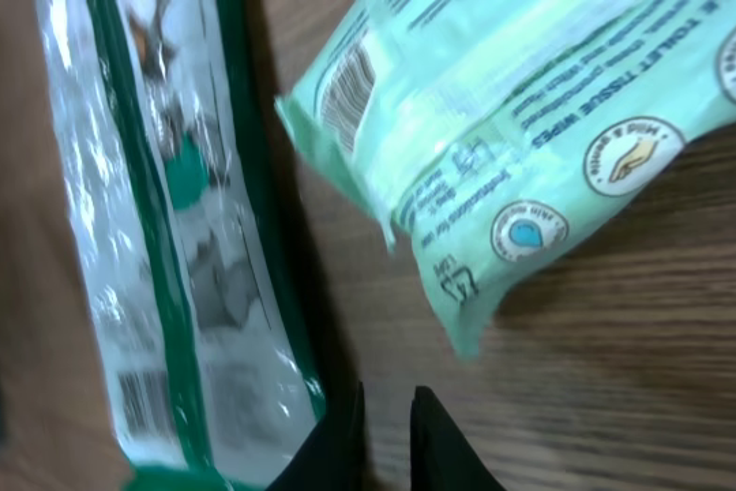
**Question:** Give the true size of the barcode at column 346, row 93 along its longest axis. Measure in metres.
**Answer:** ~0.019 metres

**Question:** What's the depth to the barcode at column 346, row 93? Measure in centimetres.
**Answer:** ~9.8 centimetres

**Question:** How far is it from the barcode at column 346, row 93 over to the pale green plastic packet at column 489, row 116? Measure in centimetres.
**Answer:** ~3.5 centimetres

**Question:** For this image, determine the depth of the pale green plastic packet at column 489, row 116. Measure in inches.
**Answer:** ~3.1 inches

